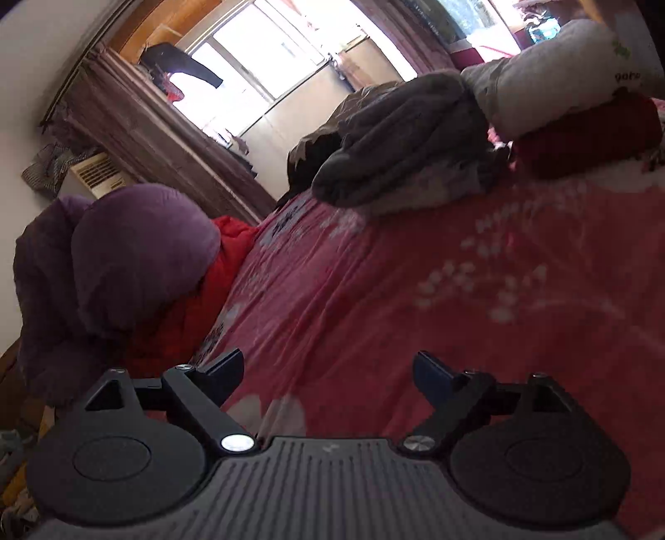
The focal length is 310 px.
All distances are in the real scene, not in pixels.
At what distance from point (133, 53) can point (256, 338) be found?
273.5cm

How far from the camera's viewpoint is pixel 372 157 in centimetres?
35.0

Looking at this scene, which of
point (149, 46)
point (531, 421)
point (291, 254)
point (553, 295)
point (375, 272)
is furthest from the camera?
point (149, 46)

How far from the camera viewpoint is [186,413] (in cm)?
6.8

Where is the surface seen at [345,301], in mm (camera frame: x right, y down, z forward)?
(19, 24, 348)

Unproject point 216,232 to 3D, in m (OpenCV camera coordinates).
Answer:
(-0.349, -0.148, 0.914)

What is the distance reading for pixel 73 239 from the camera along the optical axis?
580 mm

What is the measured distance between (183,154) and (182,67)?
1.081 metres

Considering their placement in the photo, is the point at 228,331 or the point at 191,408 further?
the point at 228,331

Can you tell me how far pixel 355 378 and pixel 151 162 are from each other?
2221 mm

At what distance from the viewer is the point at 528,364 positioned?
166 millimetres

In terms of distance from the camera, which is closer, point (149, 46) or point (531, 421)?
point (531, 421)

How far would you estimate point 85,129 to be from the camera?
1581 mm

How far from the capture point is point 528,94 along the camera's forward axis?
0.637 feet

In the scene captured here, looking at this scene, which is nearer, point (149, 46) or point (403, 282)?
point (403, 282)

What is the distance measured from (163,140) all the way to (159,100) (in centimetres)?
30.3

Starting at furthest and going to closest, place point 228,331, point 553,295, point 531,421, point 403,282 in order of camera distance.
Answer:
point 228,331, point 403,282, point 553,295, point 531,421

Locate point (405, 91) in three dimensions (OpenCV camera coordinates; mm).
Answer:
(85, -208, 289)

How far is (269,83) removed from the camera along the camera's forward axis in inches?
107.99

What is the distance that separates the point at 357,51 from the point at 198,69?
1623 mm

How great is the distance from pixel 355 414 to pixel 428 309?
11.0cm

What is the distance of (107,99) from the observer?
1.510 meters

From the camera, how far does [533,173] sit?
265 millimetres
